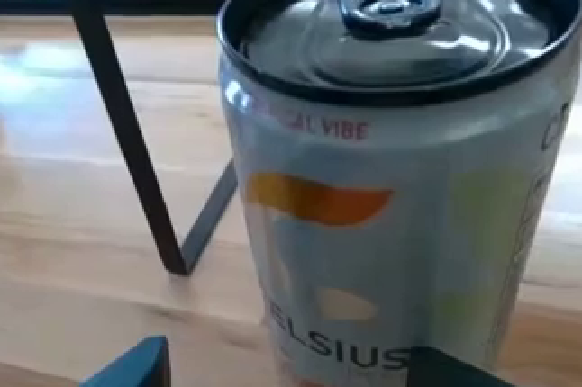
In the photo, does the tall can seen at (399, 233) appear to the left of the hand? No.
